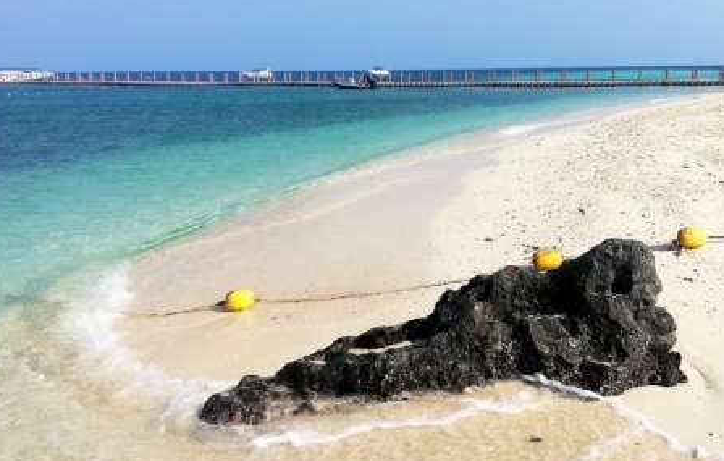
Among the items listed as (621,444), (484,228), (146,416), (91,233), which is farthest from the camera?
(91,233)

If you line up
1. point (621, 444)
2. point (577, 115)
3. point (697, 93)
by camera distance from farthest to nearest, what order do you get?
1. point (697, 93)
2. point (577, 115)
3. point (621, 444)

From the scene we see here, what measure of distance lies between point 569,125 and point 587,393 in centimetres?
2624

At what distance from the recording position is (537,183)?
15.6 metres

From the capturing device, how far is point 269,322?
28.3 ft

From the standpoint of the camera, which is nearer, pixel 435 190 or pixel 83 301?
pixel 83 301

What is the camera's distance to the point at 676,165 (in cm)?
1542

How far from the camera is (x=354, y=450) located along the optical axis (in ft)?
18.2

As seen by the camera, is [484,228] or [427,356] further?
[484,228]

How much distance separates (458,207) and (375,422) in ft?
27.4

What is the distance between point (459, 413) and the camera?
592cm

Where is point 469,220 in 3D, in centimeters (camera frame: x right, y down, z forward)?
(182, -16, 1261)

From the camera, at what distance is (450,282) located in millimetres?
9278

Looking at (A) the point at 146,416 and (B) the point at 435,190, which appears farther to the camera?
(B) the point at 435,190

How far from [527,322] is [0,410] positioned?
15.8 feet

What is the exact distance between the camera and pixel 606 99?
173ft

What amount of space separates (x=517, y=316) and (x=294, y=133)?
30074 mm

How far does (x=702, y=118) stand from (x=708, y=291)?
17365 millimetres

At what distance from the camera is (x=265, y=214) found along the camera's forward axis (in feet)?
49.8

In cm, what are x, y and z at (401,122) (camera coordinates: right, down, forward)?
(217, -592, 4078)

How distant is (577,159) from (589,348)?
1296 centimetres

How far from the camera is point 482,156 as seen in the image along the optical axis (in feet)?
70.7

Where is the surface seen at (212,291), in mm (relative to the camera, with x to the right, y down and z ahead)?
(-2014, 827, 10076)
